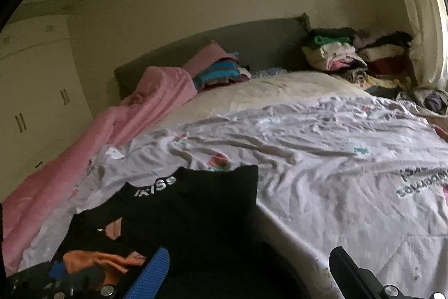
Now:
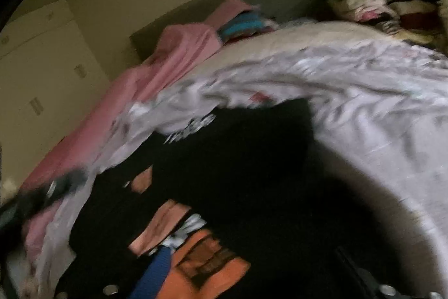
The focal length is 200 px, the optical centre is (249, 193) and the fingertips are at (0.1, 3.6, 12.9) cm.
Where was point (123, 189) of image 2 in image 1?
[97, 232]
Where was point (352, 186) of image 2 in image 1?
[281, 247]
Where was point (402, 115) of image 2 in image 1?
[340, 177]
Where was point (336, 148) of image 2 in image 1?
[270, 214]
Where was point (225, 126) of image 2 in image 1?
[185, 189]
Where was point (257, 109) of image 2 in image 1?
[213, 174]
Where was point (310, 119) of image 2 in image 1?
[256, 185]
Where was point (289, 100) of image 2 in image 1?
[242, 167]
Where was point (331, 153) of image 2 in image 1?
[267, 218]
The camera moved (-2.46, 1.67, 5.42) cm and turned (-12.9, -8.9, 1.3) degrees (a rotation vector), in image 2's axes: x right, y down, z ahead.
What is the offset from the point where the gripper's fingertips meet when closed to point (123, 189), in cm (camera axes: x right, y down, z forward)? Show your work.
Same point in image 1: (97, 232)
Lens distortion: too large to triangulate
Estimated depth ~ 27.1 cm
Right of the camera ~ -20.1 cm
Down from the camera ~ -0.7 cm
Offset = (right, down, depth) - fingertips = (-20.1, -0.7, 27.1) - (0.1, 3.6, 12.9) = (-20.2, -4.3, 14.2) cm
Between the fingers? no
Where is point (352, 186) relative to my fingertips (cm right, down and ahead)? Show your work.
Same point in image 1: (281, 247)
Lens distortion: too large to triangulate
Estimated depth ~ 14.9 cm
Right of the camera ~ 8.6 cm
Down from the camera ~ -0.6 cm
Offset = (right, down, depth) - fingertips = (8.6, -0.6, 14.9) - (0.1, 3.6, 12.9) = (8.5, -4.2, 2.0) cm
Between the fingers? no
